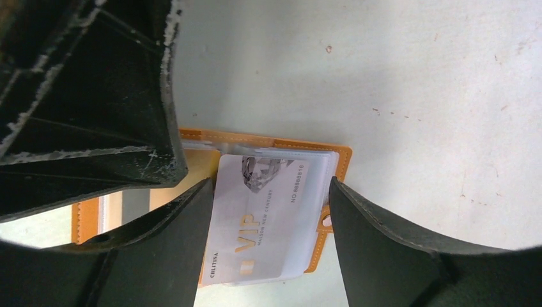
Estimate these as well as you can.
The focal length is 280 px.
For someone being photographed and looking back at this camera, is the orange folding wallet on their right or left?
right
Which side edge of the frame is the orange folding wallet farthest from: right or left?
right
